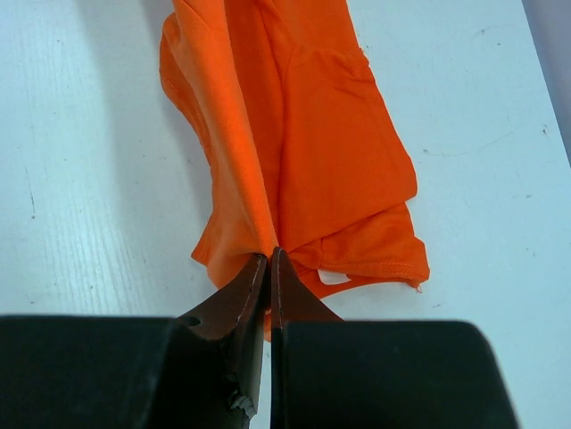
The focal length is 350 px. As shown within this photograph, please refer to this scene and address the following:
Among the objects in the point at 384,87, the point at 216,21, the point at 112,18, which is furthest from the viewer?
the point at 384,87

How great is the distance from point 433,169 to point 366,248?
4.96 inches

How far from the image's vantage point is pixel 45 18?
0.983 feet

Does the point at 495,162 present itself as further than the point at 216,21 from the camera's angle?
Yes

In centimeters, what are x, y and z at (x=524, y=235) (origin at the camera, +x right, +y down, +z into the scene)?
(25.8, 1.7, 37.5)

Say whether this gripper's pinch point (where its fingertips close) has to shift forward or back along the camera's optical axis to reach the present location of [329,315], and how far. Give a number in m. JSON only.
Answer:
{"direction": "back", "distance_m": 0.070}

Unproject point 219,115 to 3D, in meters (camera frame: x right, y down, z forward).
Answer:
(-0.031, -0.048, 0.160)

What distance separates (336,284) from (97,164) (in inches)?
9.17

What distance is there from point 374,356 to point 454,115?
0.405 meters

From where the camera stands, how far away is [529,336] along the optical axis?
14.24 inches

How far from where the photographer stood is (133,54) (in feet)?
1.021

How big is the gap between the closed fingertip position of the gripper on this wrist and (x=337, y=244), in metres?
0.168

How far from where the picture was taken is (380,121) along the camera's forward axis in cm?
34.5

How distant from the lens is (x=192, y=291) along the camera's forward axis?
297mm

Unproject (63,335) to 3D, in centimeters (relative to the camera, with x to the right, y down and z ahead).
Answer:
(-2.0, 1.1, 3.2)

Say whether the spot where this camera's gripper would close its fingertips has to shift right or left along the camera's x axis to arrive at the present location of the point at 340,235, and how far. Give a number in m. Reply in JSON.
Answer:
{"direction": "right", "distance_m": 0.055}

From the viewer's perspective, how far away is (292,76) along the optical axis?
0.326 m

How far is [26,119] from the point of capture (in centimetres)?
28.7

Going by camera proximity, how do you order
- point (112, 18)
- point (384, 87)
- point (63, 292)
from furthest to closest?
point (384, 87)
point (112, 18)
point (63, 292)

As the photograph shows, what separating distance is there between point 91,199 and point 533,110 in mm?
472

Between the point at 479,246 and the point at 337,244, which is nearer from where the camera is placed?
the point at 337,244

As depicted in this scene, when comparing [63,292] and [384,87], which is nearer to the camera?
[63,292]

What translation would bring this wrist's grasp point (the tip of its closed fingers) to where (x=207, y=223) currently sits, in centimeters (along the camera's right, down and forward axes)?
(-6.2, -1.3, 15.4)

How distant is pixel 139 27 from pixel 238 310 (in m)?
0.328

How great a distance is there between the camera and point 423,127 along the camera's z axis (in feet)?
1.196

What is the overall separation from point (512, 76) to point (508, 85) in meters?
0.014

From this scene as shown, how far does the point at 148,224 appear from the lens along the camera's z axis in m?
0.296
